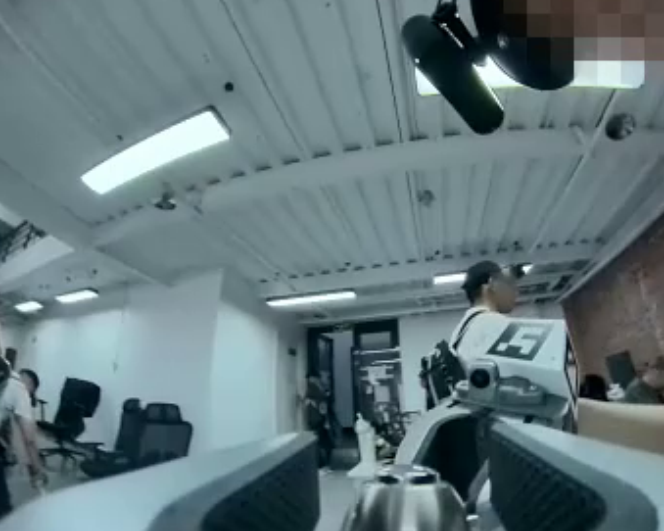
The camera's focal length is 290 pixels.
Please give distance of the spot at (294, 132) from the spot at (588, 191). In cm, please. 282.2 centimetres
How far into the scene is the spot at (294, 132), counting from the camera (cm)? Somewhere near 204.8 centimetres.
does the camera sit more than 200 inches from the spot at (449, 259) no
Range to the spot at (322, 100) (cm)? 180.8 centimetres, roughly.
